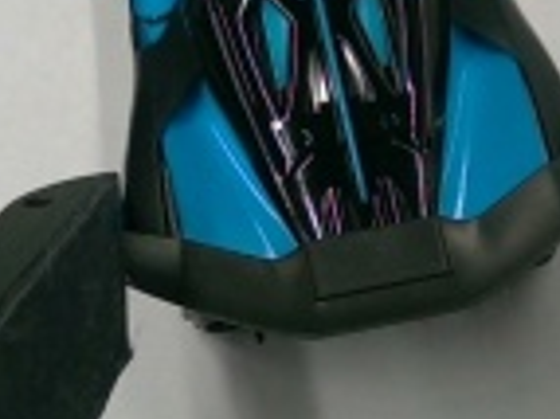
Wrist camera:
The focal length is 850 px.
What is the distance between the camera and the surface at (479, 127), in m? It's about 0.102 metres away.
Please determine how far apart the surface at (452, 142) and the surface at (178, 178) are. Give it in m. 0.034 metres
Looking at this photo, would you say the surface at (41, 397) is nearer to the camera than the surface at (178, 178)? yes
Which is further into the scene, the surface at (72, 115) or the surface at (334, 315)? The more distant is the surface at (72, 115).
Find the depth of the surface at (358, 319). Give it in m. It's 0.095 metres away.
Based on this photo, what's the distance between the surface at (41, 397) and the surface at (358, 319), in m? About 0.035 metres.
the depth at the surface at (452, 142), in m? Somewhere near 0.101 metres.
